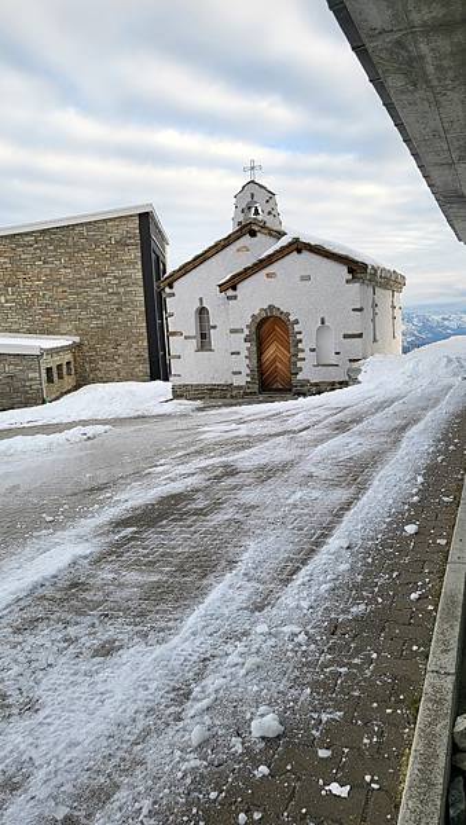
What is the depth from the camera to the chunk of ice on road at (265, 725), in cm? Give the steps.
Edges: (250, 727), (283, 727)
Real size parallel to the image plane ≈ 17.3 cm
Size in pixels = 283 - 250 = 33 px
Focal length ≈ 600 px
Distance = focal length × real size / size in pixels = 600 × 17.3 / 33 = 314.5 cm
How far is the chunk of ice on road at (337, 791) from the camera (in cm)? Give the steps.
Edges: (325, 787), (349, 792)
Real size parallel to the image plane ≈ 11.3 cm
Size in pixels = √((349 - 325)² + (792 - 787)²) = 25 px
Distance = focal length × real size / size in pixels = 600 × 11.3 / 25 = 271.2 cm
